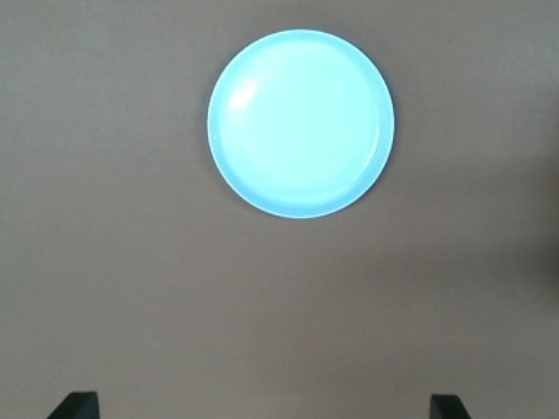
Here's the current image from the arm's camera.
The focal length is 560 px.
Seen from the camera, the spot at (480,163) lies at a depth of 572 millimeters.
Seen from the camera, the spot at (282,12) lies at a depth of 559 millimeters.
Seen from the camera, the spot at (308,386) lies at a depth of 616 millimeters.
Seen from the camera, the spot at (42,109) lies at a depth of 585 millimeters.
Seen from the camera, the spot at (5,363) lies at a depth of 629 millimeters.
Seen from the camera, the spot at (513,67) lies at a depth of 556 millimeters.
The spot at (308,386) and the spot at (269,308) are 99 millimeters apart.
